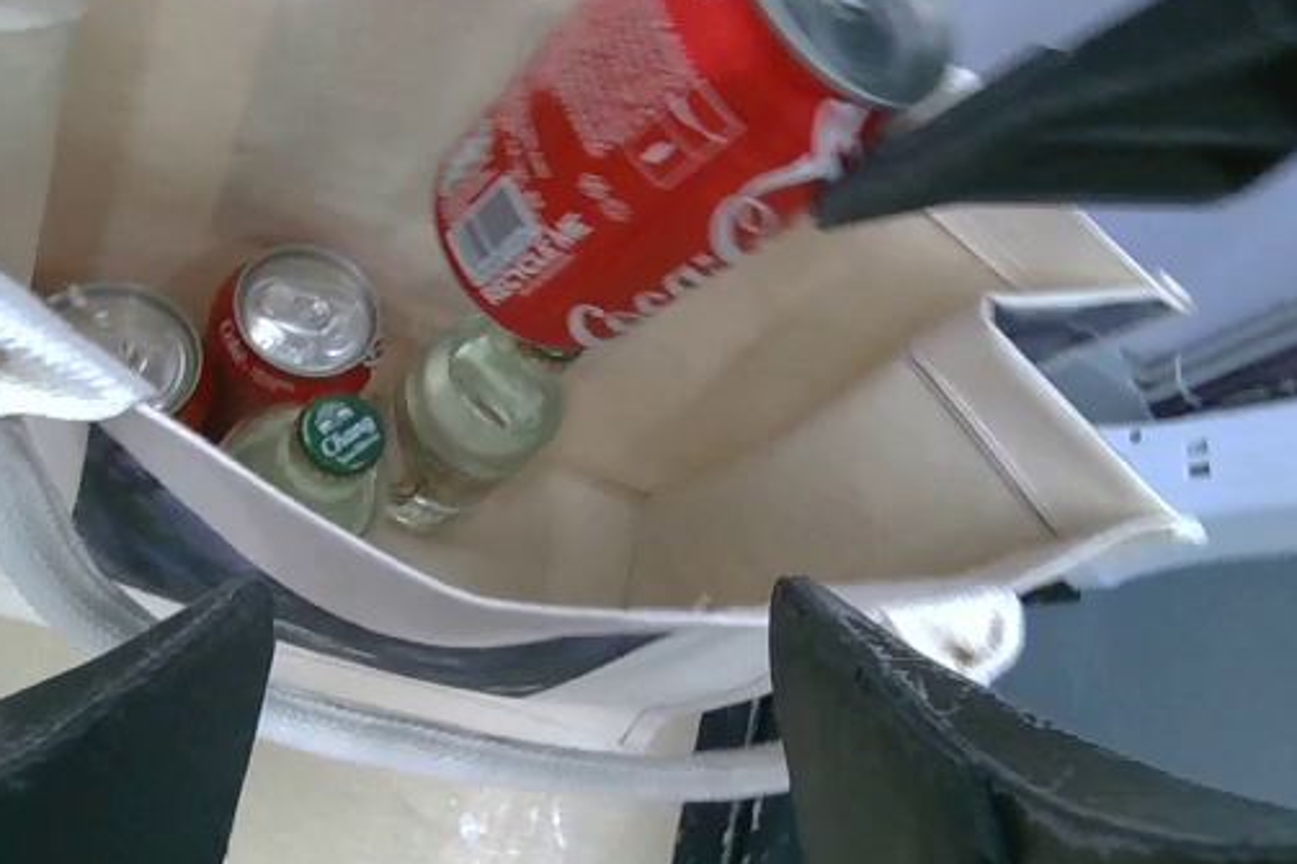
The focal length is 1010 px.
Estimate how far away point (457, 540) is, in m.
0.494
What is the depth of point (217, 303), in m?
0.372
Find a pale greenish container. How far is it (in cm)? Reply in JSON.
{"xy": [478, 403], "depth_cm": 38.5}
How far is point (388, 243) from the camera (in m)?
0.392
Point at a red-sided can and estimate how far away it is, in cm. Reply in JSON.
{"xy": [308, 313], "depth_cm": 37.6}
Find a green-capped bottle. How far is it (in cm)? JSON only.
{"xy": [336, 434], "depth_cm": 30.6}
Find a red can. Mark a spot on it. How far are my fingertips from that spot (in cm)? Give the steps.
Where the fingertips would meet: at (519, 598), depth ≈ 14.8 cm
Red can: at (679, 112), depth ≈ 17.7 cm
Forward = object depth − fingertip depth = 17.7 − 14.8 = 2.9 cm
Right of the fingertips ≈ 2.7 cm
Down from the fingertips ≈ -8.1 cm
Straight-line distance = √(forward² + right² + down²) = √(2.9² + 2.7² + (-8.1)²) = 9.0 cm
